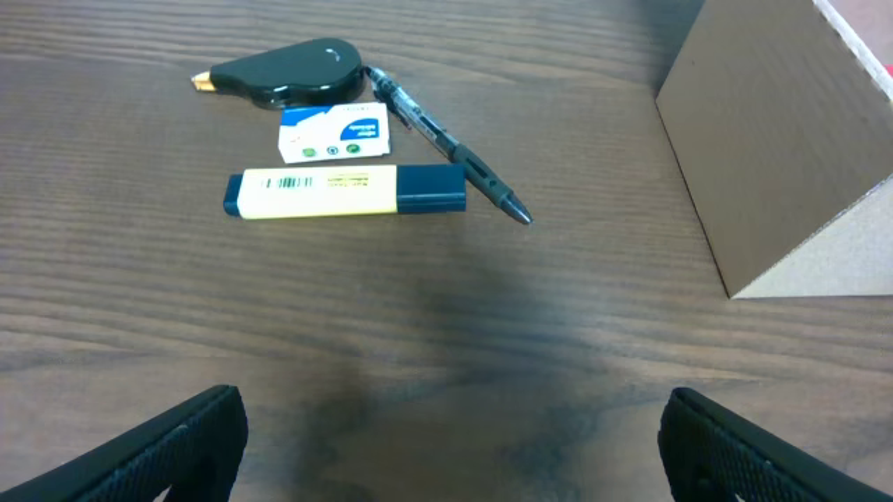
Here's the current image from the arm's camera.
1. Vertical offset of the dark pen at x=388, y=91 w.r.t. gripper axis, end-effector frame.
up: 4.1cm
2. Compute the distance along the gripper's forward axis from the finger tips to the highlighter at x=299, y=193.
13.4cm
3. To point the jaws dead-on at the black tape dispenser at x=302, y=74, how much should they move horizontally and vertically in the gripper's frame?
left: 8.3cm and up: 5.0cm
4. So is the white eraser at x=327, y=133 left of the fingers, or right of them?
left
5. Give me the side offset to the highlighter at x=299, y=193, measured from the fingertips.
left: 7.1cm
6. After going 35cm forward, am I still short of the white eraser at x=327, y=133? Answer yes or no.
no
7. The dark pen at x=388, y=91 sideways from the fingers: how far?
left: 3.5cm
